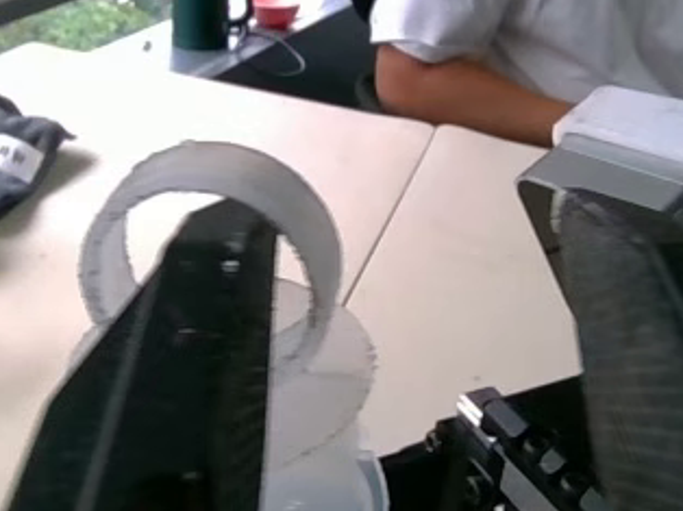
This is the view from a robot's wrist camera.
1. In terms of depth, which comes first from the camera: the spot at pixel (246, 159) or the spot at pixel (138, 118)? Use a full sentence.
Measured from the camera, the closer of the spot at pixel (246, 159) and the spot at pixel (138, 118) is the spot at pixel (246, 159).
2. Which is nearer to the camera, would you say: the spot at pixel (470, 107) or the spot at pixel (175, 5)? Use a full sentence.
Between the spot at pixel (470, 107) and the spot at pixel (175, 5), the one more in the foreground is the spot at pixel (470, 107).
3. Checking: how far is the spot at pixel (536, 507) from my camera right now? Use a full sentence.
Seen from the camera, the spot at pixel (536, 507) lies at a depth of 148 millimetres.
4. I want to know how far the spot at pixel (307, 140) is from the camera. Use a full sentence.
From the look of it, the spot at pixel (307, 140) is 645 millimetres from the camera.
5. How far away does the spot at pixel (353, 127) sit from the point where this was shot? Use a full sentence.
The distance from the camera to the spot at pixel (353, 127) is 671 millimetres.
6. Tell me the distance between the spot at pixel (175, 5) and the spot at pixel (307, 140). Use a full sentence.
distance from the spot at pixel (175, 5) to the spot at pixel (307, 140) is roughly 931 millimetres
